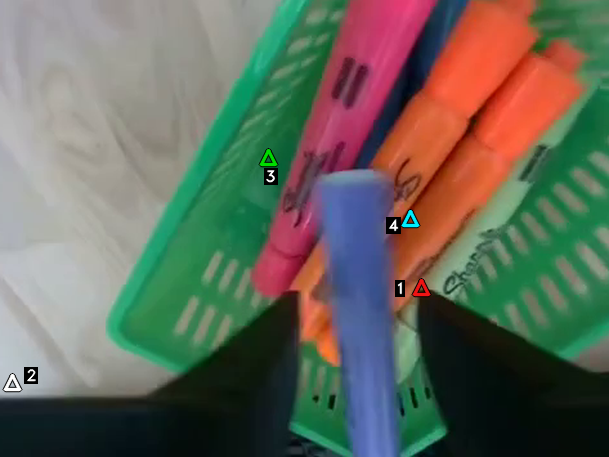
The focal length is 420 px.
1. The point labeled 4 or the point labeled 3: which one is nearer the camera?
point labeled 4
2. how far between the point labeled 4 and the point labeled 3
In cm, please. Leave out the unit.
5.8
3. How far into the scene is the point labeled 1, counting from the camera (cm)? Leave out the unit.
12.0
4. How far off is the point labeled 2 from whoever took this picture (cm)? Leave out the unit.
26.4
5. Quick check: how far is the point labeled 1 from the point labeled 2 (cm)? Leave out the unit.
27.3
